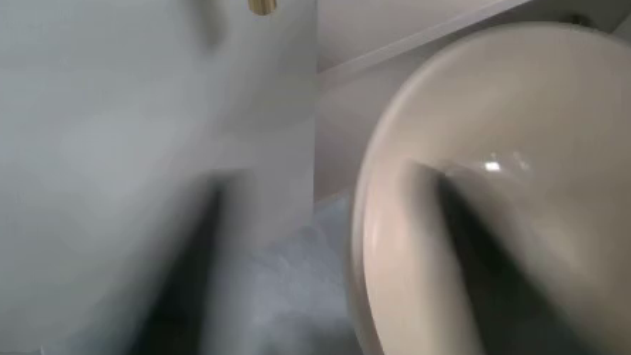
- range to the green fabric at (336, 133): not in view
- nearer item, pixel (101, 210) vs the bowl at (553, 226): the bowl at (553, 226)
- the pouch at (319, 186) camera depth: no pouch in view
